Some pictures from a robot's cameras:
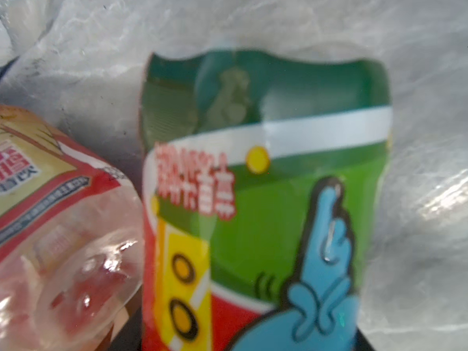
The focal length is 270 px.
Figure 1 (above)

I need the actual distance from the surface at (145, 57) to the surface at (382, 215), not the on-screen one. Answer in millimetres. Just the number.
126
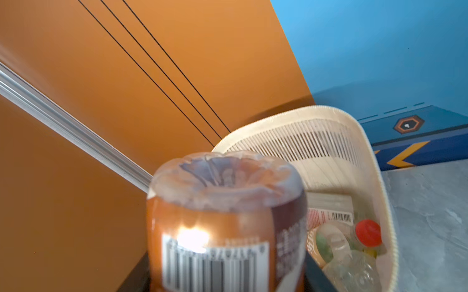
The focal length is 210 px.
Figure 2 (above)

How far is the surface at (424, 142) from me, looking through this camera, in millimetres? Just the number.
437
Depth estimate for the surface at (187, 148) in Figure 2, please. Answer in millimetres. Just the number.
596
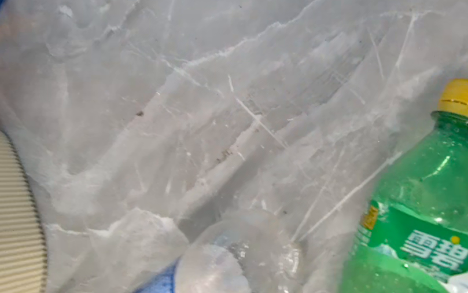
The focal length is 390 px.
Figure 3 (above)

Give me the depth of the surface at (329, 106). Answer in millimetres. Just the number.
227
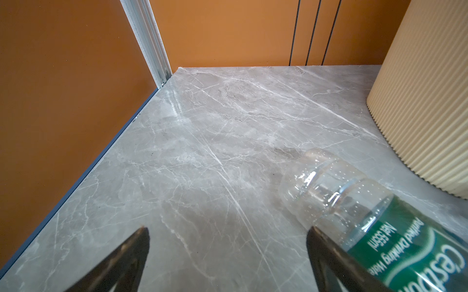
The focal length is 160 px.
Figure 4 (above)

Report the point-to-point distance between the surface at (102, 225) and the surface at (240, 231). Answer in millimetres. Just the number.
155
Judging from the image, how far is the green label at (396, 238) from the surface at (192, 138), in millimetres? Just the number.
234
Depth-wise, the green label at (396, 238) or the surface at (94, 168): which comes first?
green label at (396, 238)
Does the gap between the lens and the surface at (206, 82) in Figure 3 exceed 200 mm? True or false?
True.
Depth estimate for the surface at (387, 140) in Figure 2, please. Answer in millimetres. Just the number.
451
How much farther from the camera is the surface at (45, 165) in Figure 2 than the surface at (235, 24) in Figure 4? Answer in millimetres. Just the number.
178
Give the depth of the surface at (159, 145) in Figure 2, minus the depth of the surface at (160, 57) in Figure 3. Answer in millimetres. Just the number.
285
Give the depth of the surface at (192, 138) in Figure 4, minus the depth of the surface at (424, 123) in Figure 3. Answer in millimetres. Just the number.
71
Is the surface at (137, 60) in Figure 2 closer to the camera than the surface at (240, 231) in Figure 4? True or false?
False.
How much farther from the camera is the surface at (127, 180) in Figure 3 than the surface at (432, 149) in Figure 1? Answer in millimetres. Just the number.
242
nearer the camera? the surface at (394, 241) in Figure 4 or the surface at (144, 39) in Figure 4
surface at (394, 241) in Figure 4
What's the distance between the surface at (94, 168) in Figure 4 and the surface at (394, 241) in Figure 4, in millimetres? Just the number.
331
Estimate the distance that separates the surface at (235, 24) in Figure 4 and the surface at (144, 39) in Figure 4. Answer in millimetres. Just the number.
219
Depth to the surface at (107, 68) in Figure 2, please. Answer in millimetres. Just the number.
432
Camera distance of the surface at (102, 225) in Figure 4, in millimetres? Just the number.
185
